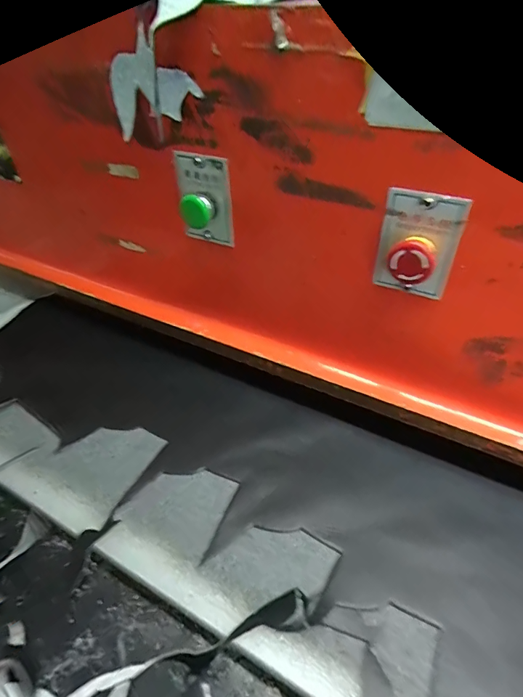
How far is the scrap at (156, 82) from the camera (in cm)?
35.7
